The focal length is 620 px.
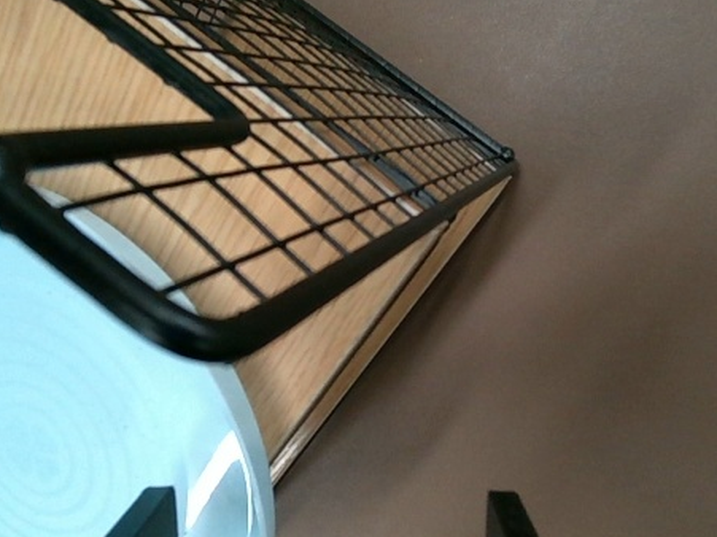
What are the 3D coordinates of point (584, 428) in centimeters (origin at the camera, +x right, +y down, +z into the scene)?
(11.4, 8.1, 30.3)

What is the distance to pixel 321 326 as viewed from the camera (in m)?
0.15

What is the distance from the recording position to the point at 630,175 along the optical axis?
270 millimetres

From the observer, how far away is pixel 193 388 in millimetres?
166

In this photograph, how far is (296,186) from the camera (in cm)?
12.3

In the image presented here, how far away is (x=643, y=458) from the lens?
296 millimetres

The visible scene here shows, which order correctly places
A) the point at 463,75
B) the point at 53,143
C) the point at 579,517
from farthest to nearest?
the point at 579,517 → the point at 463,75 → the point at 53,143

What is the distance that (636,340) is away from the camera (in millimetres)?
285

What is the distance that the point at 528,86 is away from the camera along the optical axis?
0.28 m

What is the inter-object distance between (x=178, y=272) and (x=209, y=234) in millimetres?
15

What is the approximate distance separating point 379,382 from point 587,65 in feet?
0.62

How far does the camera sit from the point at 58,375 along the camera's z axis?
0.608 feet

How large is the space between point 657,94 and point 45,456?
10.68 inches

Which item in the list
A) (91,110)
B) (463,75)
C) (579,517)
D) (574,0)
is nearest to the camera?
(91,110)

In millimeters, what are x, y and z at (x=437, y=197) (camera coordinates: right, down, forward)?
(21, -18, 162)

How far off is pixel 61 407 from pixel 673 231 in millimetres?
252

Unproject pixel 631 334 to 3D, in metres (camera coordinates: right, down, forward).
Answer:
(0.129, 0.031, 0.285)

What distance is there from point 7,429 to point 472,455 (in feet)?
0.73

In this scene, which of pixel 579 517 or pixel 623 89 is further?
pixel 579 517

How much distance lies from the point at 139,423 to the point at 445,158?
0.13 metres

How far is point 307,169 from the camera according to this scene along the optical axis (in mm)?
121

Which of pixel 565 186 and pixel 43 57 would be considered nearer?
pixel 43 57

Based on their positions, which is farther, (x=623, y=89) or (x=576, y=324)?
(x=576, y=324)
